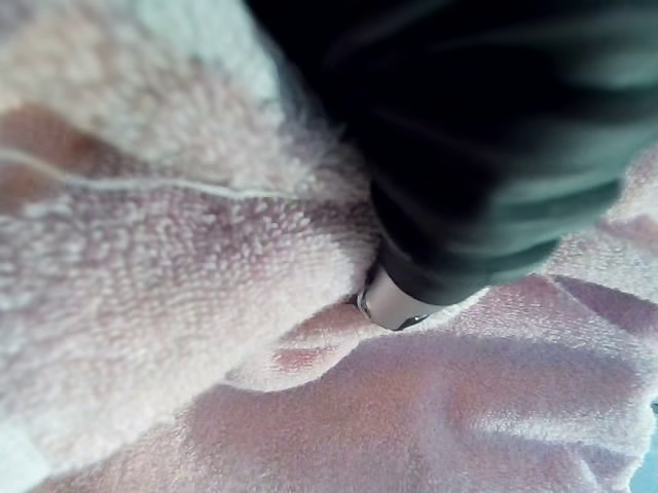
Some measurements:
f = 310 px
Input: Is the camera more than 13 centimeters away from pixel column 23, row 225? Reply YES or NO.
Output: NO
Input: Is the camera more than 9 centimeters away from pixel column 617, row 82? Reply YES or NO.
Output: NO
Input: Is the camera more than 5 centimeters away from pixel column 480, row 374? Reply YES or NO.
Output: YES
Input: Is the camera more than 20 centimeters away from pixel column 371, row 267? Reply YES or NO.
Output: NO
